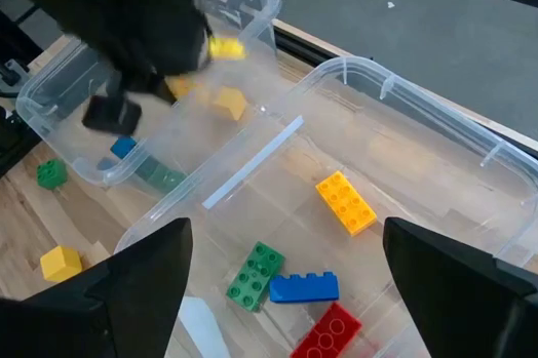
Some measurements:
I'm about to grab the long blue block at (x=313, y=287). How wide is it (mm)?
My estimate is 23 millimeters.
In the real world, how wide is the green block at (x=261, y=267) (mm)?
My estimate is 32 millimeters.
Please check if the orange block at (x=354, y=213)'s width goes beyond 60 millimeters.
No.
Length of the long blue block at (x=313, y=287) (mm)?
I'd say 66 millimeters.
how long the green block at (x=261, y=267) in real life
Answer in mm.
Estimated 64 millimeters.
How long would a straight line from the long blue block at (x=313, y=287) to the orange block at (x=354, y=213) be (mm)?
Roughly 87 millimeters.
